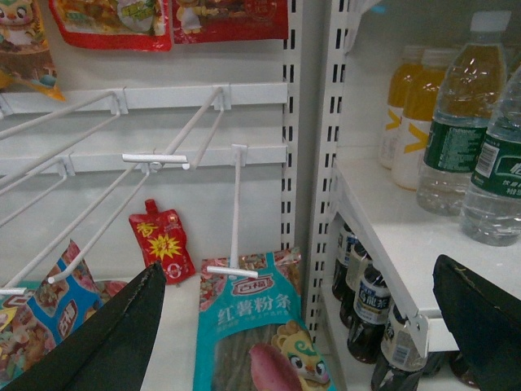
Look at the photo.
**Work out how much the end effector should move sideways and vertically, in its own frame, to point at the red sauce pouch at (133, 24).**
0.18 meters to the left, 0.06 meters up

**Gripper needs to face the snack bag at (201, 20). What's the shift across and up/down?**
0.09 meters to the left, 0.06 meters up

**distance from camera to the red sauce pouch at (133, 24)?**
0.41 meters

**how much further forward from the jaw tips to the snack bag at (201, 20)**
0.40 meters

